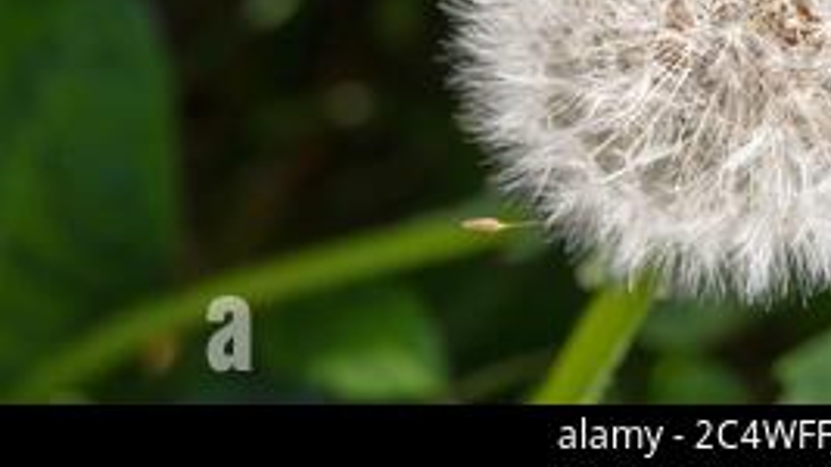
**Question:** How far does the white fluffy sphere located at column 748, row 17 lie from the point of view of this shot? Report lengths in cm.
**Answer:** 23.6 cm.

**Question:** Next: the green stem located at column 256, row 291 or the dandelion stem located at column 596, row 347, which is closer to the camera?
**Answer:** The dandelion stem.

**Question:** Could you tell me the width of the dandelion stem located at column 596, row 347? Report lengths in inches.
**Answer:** 0.2 in.

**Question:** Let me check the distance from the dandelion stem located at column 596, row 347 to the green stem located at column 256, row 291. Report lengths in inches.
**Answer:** 2.4 in.

